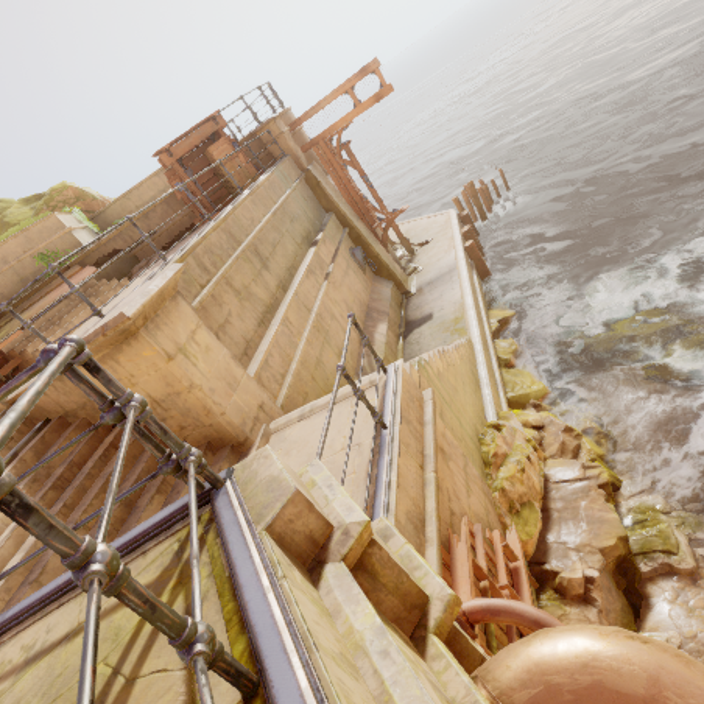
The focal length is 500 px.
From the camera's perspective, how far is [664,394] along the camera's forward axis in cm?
1011

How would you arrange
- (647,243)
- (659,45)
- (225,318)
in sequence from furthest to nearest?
(659,45) > (647,243) > (225,318)

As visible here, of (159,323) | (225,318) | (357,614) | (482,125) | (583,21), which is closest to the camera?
(357,614)

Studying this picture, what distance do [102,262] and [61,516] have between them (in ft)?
31.4

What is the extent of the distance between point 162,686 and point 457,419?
22.5 ft

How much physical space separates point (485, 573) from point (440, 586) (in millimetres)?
3338

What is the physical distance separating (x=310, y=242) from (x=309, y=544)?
12550 mm

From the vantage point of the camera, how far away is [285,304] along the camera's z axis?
35.1 ft

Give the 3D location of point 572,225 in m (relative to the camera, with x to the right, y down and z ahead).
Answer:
(8.89, -5.09, 19.93)

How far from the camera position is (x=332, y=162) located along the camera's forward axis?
1676 centimetres

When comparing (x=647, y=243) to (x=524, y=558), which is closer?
(x=524, y=558)

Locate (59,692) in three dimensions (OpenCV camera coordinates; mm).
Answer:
(-1175, 1374, 2006)

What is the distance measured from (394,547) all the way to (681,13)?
46743mm

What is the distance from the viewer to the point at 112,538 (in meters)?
5.78

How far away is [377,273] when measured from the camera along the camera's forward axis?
17272 mm

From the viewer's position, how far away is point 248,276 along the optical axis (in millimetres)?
10259

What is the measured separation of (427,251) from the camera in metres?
19.9

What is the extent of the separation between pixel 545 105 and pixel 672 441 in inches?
1397

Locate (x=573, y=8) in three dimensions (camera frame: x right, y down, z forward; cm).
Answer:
(3051, -4695, 6890)

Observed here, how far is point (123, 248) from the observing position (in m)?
14.2

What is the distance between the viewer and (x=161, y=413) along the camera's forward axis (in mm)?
6762

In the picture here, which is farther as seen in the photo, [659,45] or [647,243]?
[659,45]

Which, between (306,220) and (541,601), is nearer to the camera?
(541,601)
